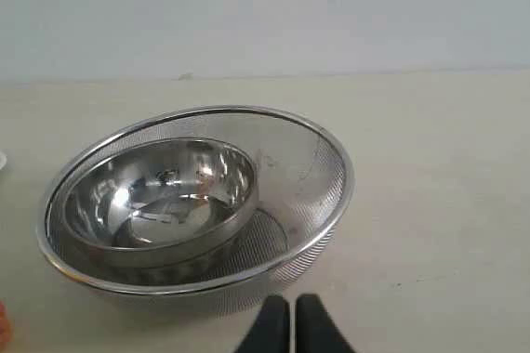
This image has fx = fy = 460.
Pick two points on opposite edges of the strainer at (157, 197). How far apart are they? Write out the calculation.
Real size ≈ 17.0 cm
Edge pixels: (49, 187), (341, 215)
Apparent size = √((341 - 49)² + (215 - 187)²) = 293 px
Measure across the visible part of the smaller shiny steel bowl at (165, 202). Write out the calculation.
Real size ≈ 11.2 cm
Edge pixels: (63, 212), (257, 195)
Apparent size = √((257 - 63)² + (212 - 195)²) = 195 px
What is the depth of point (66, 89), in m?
0.608
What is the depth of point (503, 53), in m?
0.560
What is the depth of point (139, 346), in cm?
27.9
